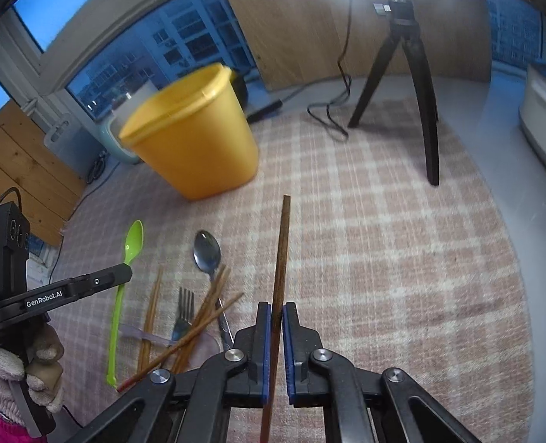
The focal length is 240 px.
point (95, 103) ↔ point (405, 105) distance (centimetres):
86
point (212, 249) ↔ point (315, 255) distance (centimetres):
11
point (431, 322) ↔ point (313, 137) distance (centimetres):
28
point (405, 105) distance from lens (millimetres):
317
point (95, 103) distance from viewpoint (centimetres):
56
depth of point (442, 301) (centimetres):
16
